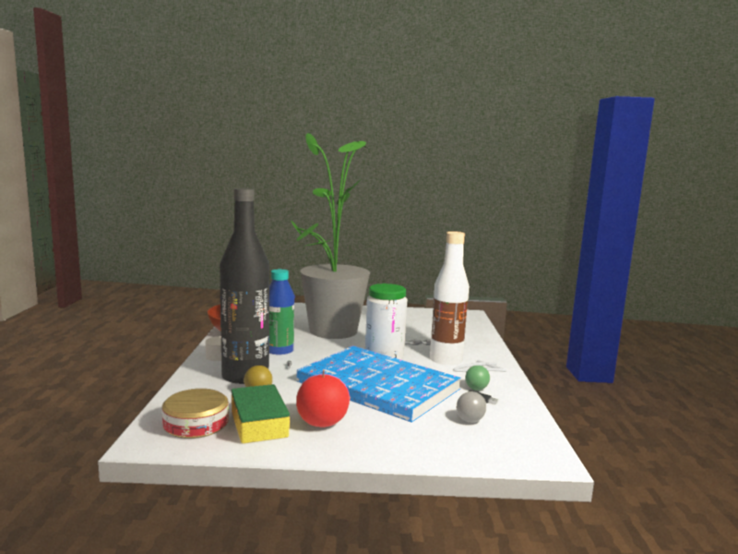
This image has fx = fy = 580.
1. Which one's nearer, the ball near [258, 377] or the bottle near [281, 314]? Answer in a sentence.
The ball is in front.
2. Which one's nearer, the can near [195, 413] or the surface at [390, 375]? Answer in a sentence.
The can near [195, 413] is in front.
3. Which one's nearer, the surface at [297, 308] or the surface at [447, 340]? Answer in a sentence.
The surface at [447, 340] is in front.
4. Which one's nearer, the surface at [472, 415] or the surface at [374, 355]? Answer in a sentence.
The surface at [472, 415] is in front.
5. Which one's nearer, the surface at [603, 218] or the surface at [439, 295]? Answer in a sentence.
The surface at [439, 295] is in front.
